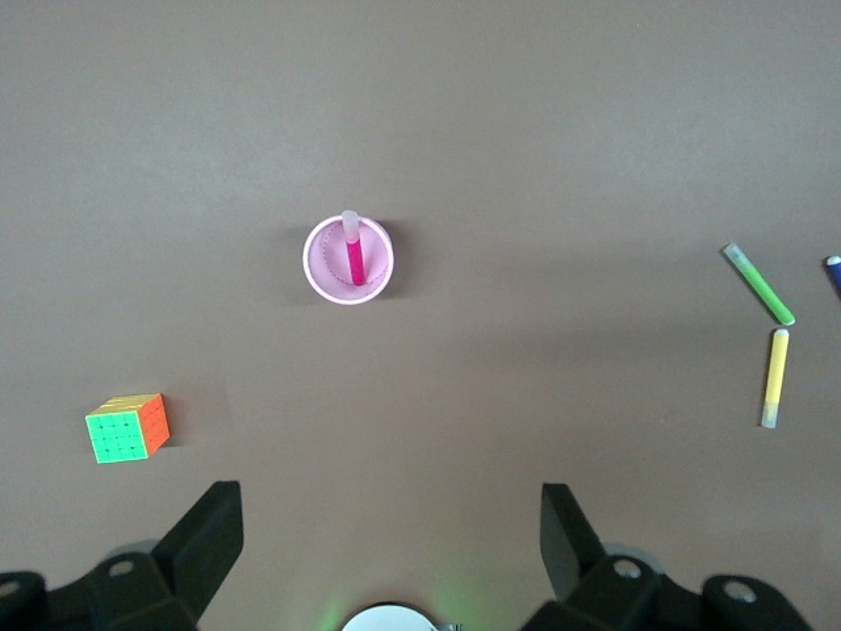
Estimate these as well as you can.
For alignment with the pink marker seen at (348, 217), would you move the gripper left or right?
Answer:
Left, I think.
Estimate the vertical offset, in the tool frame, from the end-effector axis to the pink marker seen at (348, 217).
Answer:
Go 132 mm up.
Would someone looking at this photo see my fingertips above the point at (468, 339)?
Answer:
No.
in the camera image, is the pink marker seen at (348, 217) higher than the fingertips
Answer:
Yes.
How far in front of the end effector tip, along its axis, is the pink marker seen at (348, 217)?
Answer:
331 mm or so.
